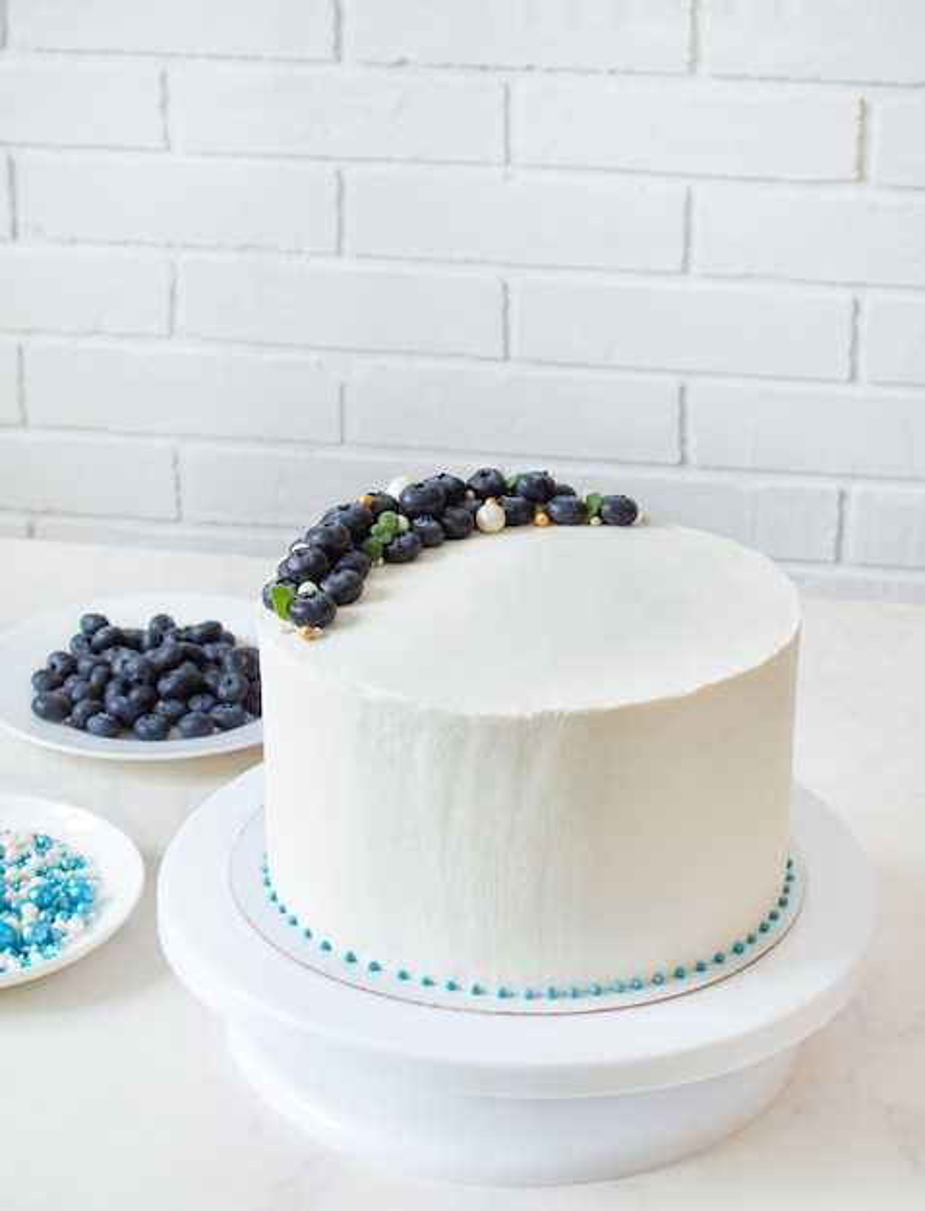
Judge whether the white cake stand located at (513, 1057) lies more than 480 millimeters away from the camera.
Yes
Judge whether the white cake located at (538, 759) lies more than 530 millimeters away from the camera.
Yes
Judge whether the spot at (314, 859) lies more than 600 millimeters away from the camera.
Yes
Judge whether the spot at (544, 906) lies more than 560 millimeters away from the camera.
Yes
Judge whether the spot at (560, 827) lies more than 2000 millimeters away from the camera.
No
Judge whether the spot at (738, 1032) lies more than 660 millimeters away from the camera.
Yes
